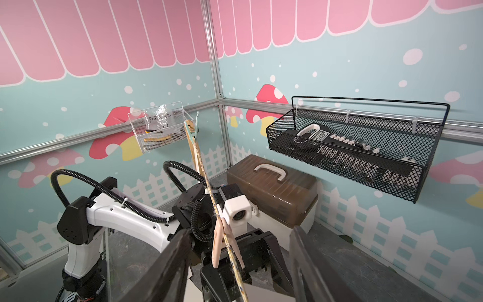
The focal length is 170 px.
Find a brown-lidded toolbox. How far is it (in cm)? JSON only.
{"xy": [279, 188], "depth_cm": 56.8}
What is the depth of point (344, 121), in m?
0.49
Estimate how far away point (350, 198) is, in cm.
59.5
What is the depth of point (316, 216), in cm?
74.0
